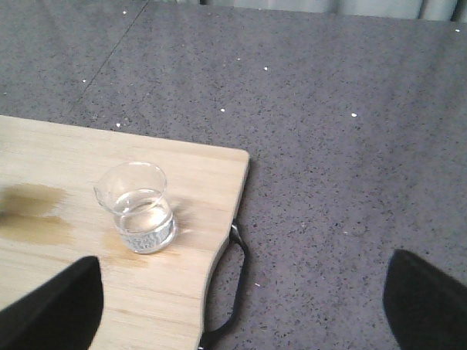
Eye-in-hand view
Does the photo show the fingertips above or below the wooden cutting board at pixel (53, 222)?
below
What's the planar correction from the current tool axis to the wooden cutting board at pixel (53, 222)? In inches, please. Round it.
6 inches left, 3 inches down
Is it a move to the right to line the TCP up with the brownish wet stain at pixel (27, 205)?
no
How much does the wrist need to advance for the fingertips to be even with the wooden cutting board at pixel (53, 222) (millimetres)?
195 millimetres
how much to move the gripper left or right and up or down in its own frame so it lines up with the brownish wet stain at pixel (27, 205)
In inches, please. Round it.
8 inches left, 3 inches down
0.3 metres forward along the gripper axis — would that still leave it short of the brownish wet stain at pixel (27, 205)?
no
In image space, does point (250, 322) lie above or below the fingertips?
below
